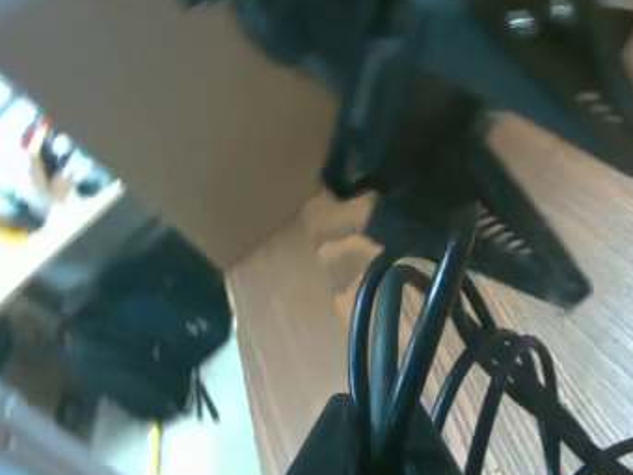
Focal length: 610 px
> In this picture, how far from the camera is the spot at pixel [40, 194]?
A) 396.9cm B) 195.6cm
B
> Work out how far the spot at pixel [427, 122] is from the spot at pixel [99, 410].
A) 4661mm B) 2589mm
B
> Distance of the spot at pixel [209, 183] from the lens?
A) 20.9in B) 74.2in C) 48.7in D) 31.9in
D
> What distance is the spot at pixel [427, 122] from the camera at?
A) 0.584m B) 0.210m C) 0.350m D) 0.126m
B
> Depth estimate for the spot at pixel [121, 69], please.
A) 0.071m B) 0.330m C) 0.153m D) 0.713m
D
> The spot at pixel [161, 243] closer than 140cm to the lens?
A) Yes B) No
B
